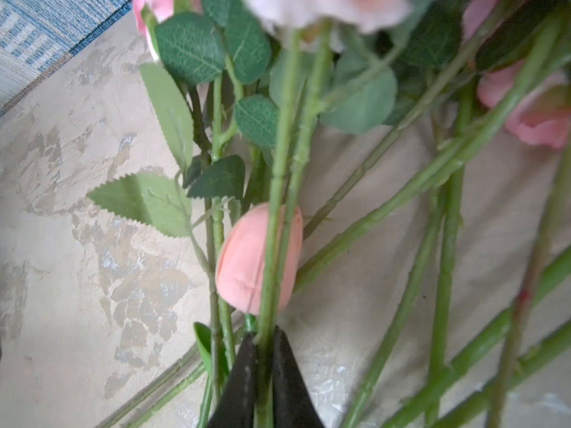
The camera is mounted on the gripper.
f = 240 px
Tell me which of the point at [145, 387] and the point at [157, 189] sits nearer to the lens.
The point at [157, 189].
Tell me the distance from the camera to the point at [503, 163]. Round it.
Around 0.11 metres.
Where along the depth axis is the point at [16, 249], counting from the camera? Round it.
Around 0.26 metres.
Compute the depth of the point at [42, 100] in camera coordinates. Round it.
Around 0.28 metres.
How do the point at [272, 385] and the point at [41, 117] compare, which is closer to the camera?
The point at [272, 385].
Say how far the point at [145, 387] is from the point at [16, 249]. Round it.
Around 0.25 metres.
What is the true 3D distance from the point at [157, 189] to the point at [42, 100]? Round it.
Around 0.33 metres.
